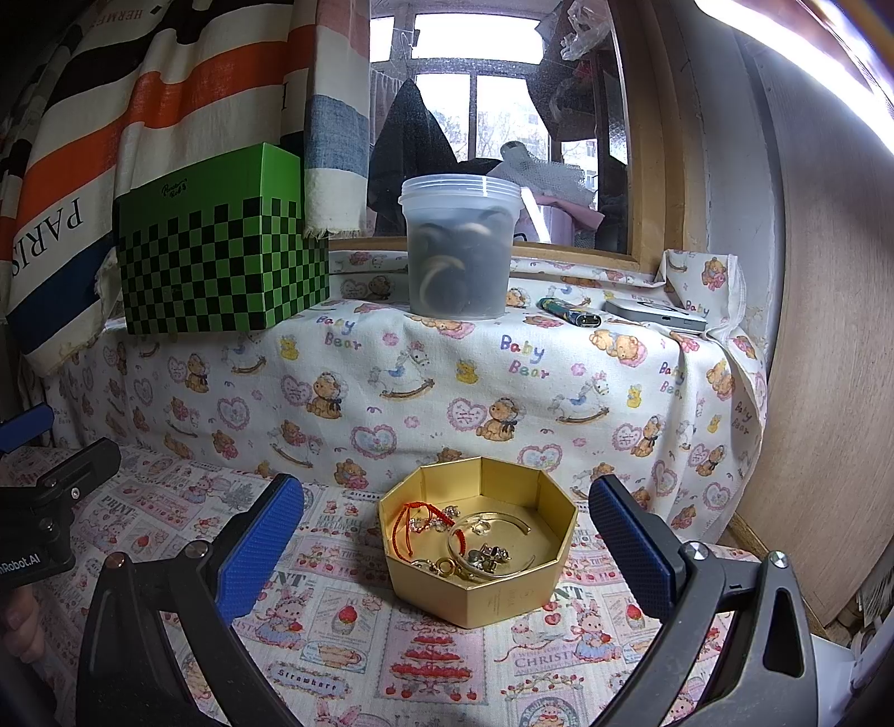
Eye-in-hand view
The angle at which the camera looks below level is 16°.
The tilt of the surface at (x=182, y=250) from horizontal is 86°.
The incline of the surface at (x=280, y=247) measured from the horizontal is 89°.
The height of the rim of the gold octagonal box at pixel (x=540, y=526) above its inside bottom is 1.5 in.
